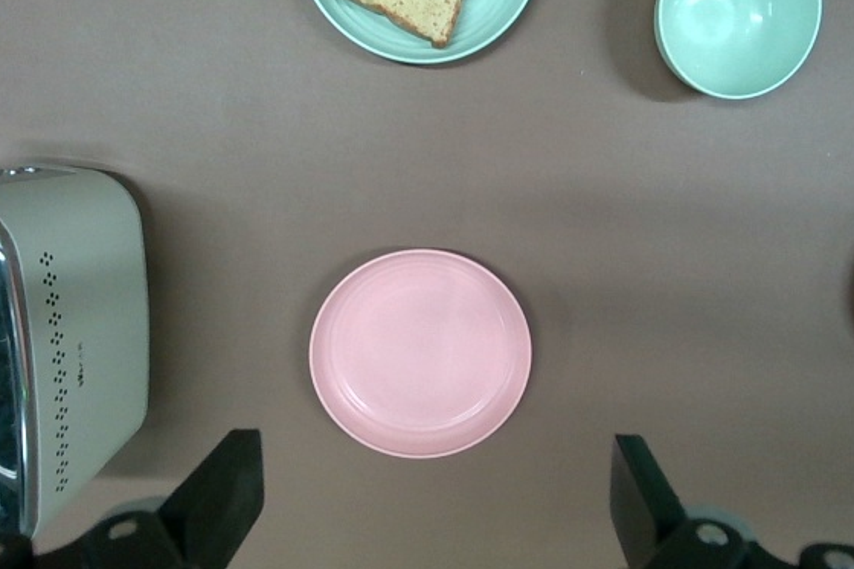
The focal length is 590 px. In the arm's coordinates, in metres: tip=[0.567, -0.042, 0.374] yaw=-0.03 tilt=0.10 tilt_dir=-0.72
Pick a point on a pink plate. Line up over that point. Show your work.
Pink plate: pixel (421, 353)
Spot straight below the gripper: (433, 251)
Error right in the picture: about -0.014 m
Error up in the picture: about -0.098 m
Picture right, in the arm's axes = (cos(yaw), sin(yaw)) = (cos(-0.03), sin(-0.03)) = (1.000, -0.030)
Picture up, in the arm's axes = (-sin(yaw), cos(yaw)) = (0.030, 1.000)
Move = error right * picture right + error up * picture up = -0.014 * (1.000, -0.030) + (-0.098) * (0.030, 1.000) = (-0.017, -0.098) m
New position = tip + move = (0.567, -0.042) + (-0.017, -0.098) = (0.550, -0.140) m
Distance to move = sqrt((-0.017)^2 + (-0.098)^2) = 0.099 m
Lined up to begin with (within 0.02 m)? 0.099 >= 0.02, so no
